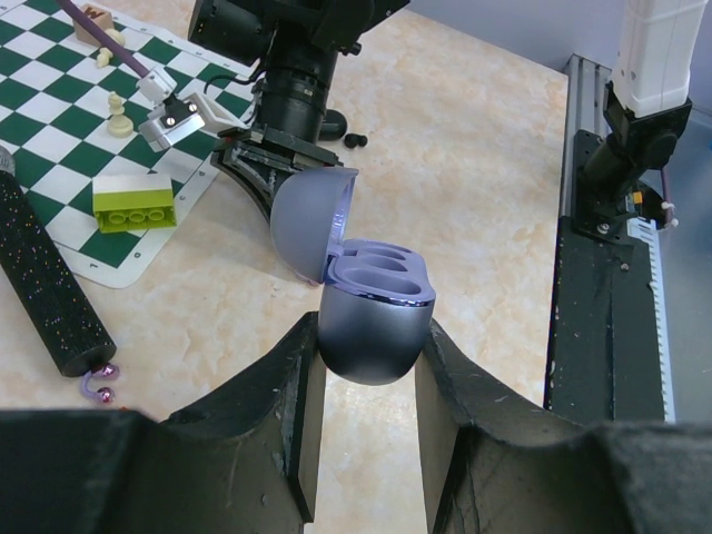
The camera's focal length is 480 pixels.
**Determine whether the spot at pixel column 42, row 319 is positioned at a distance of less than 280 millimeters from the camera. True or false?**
false

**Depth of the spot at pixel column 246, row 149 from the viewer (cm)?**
37.8 centimeters

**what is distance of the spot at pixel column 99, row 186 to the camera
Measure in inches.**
16.4 inches

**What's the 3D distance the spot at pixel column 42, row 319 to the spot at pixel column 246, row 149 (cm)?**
19.2 centimeters

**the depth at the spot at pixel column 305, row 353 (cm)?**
11.0 centimeters

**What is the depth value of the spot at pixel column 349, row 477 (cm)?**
36.4 centimeters

